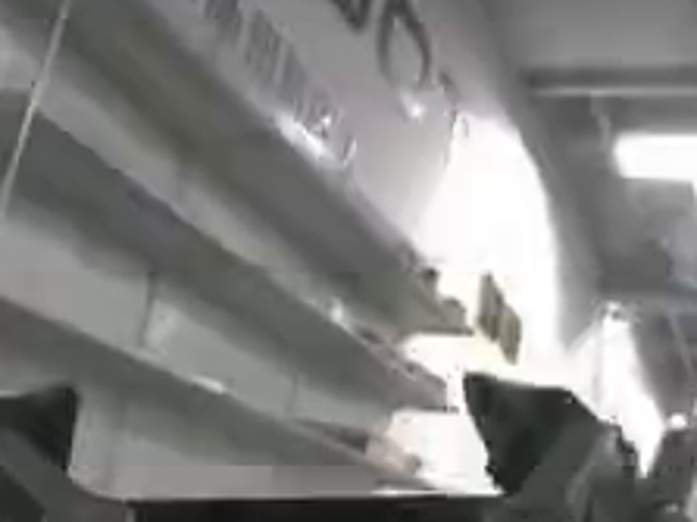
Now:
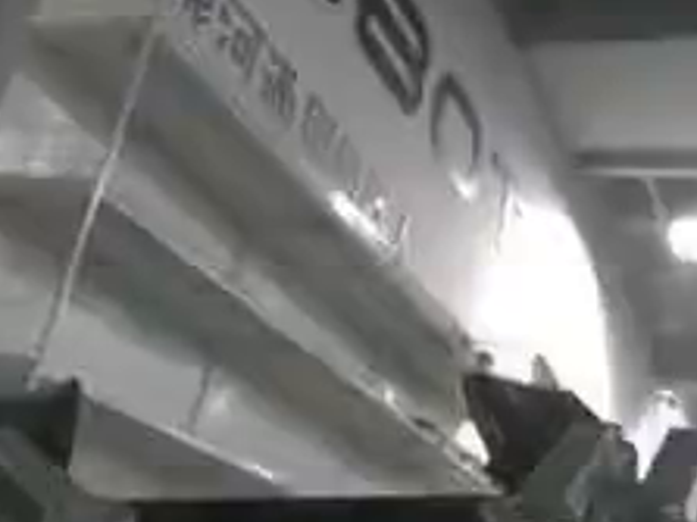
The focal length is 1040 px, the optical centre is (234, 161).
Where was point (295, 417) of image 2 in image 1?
[243, 331]
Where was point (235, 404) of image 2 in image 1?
[182, 317]
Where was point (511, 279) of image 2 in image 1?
[459, 197]
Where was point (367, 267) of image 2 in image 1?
[314, 184]
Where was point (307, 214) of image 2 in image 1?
[252, 131]
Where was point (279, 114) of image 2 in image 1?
[224, 31]
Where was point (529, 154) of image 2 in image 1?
[478, 72]
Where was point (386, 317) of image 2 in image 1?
[332, 232]
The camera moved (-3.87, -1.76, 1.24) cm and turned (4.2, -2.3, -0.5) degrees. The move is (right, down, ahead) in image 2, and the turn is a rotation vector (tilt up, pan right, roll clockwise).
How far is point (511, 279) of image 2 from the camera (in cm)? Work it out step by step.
Match in image 1: (459, 197)
Lens distortion: small
Without the rotation = (459, 197) rotated by (-4.2, 2.3, 0.5) degrees = (504, 277)
Shift in x = 504 − 511 = -7 px, too small to triangulate
Depth by eye ≈ 510.0 cm
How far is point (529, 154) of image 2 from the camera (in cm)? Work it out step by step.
Match in image 1: (478, 72)
Lens distortion: small
Without the rotation = (478, 72) rotated by (-4.2, 2.3, 0.5) degrees = (522, 150)
Shift in x = 522 − 529 = -7 px, too small to triangulate
Depth by eye ≈ 536.3 cm
